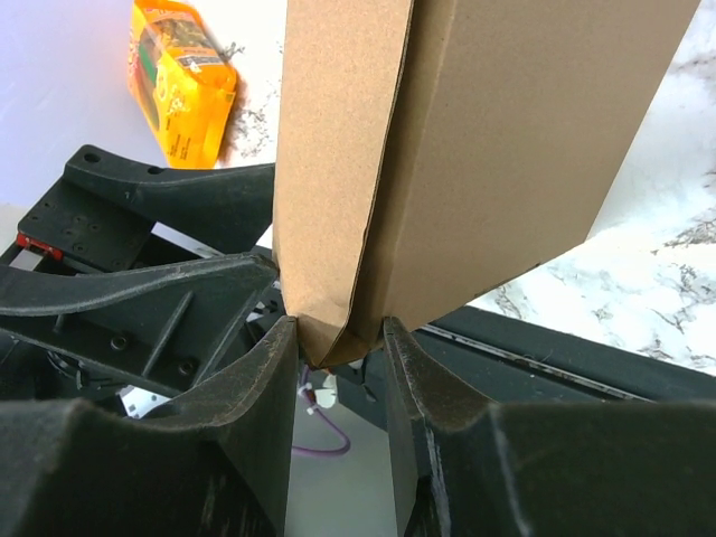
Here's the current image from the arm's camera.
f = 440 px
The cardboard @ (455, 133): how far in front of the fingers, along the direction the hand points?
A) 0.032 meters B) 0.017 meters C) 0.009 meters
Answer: A) 0.032 meters
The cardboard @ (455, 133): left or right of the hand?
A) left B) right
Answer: B) right
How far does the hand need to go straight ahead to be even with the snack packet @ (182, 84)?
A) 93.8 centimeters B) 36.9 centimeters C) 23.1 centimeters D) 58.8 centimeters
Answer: B) 36.9 centimeters
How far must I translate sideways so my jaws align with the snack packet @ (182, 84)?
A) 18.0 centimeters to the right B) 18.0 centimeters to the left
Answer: B) 18.0 centimeters to the left
